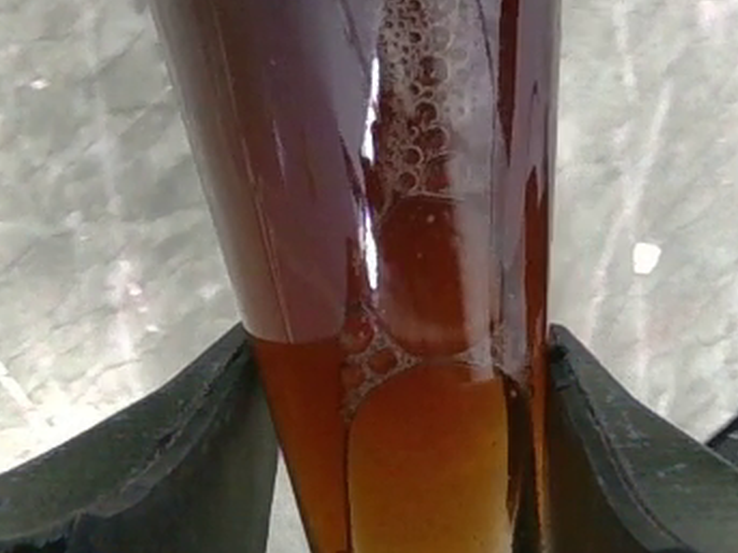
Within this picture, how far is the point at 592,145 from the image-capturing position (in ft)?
0.911

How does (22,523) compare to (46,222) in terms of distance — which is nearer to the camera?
(22,523)

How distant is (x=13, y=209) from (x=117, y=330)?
3.8cm

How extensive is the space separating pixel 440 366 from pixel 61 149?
14.2 centimetres

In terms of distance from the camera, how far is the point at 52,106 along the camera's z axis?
222 millimetres

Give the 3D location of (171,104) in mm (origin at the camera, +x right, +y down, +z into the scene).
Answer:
(-48, -42, 231)

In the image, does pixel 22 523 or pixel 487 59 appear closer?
pixel 22 523

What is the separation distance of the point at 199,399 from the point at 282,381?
0.017 meters

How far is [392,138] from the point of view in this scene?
4.13 inches

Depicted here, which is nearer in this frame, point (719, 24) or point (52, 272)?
point (52, 272)

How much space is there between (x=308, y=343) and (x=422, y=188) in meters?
0.025

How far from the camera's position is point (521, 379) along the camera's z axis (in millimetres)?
120

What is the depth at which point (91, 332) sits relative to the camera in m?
0.234

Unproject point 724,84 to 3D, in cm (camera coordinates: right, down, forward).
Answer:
(11.7, -6.3, 29.3)

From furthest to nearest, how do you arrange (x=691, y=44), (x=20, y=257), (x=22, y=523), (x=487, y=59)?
(x=691, y=44) → (x=20, y=257) → (x=487, y=59) → (x=22, y=523)

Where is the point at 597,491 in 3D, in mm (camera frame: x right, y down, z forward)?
(22, 20, 87)

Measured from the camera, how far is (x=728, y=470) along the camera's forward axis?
0.086 m

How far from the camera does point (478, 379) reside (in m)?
0.116

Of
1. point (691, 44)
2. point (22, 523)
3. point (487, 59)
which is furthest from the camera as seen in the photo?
point (691, 44)

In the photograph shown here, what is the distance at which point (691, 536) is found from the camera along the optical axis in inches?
2.58

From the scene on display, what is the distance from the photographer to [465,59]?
4.03 inches

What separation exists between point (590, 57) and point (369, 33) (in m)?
0.189

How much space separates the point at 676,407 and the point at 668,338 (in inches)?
0.99
